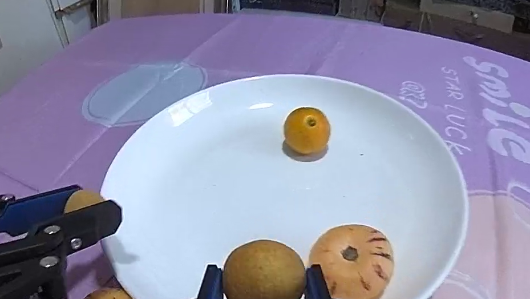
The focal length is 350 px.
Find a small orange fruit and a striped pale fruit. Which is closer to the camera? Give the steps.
Small orange fruit: at (306, 131), depth ~ 27.0 cm
Striped pale fruit: at (352, 263), depth ~ 17.7 cm
Depths: 17.7 < 27.0
Answer: striped pale fruit
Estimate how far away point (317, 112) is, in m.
0.269
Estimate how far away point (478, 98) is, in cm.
35.8
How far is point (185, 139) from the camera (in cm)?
29.9
